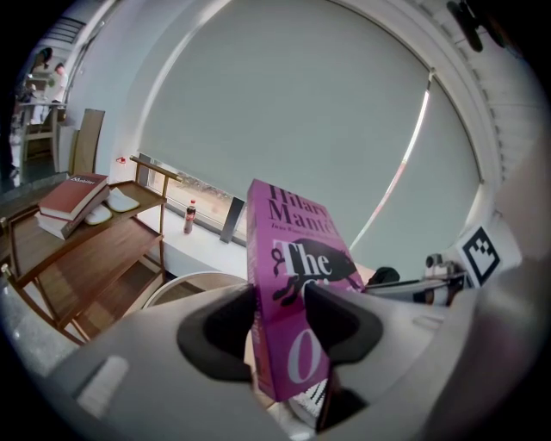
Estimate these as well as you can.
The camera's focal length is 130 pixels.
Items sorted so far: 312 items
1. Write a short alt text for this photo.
A gripper holds up a paperback in front of a large window with its blinds down.
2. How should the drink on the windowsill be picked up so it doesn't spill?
Keep it upright and grip it gently.
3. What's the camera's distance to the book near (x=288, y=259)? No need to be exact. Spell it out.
Eleven centimetres.
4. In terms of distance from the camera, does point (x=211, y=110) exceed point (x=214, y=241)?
No.
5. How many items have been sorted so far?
312 items
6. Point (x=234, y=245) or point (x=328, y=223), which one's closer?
Point (x=328, y=223).
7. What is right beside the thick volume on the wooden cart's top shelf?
A pair of white slipper-like objects sits right beside it.
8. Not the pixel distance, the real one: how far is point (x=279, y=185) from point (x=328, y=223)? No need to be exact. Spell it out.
Sixty centimetres.
